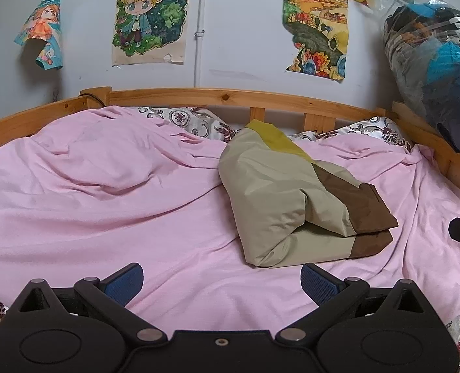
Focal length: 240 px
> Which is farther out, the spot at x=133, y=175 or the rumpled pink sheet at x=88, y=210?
the spot at x=133, y=175
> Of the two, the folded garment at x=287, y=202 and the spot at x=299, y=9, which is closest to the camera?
the folded garment at x=287, y=202
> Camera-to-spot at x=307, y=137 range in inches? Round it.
30 inches
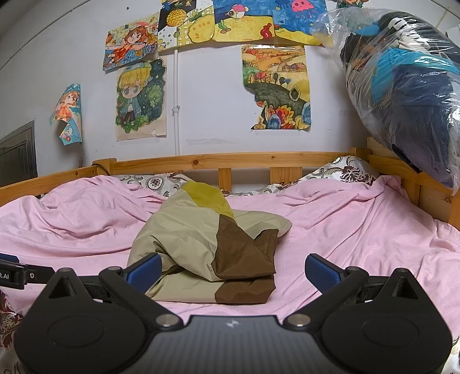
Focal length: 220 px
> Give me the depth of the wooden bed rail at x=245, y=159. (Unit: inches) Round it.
31 inches
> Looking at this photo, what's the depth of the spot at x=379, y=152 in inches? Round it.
25 inches
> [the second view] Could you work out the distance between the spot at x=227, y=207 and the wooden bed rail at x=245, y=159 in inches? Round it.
13 inches
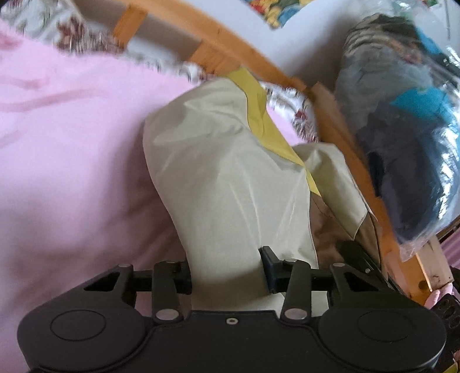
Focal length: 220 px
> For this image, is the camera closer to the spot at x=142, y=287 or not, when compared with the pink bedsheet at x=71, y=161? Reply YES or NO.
YES
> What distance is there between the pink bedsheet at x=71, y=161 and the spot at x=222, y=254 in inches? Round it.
7 inches
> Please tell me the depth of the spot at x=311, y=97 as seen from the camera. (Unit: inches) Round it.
24 inches
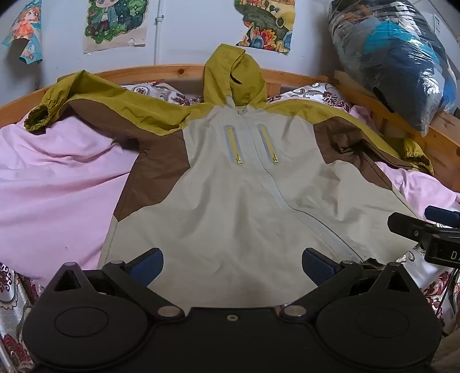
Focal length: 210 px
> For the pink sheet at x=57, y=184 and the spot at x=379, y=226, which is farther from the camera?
the spot at x=379, y=226
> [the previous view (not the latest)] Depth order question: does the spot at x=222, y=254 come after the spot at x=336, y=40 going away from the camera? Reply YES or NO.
NO
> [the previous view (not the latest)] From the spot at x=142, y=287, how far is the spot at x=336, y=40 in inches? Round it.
31 inches
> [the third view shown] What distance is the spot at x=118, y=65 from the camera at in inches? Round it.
12 inches
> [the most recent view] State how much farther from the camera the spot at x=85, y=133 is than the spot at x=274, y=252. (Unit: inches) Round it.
3 inches
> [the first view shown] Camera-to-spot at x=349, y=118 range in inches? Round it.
31 inches
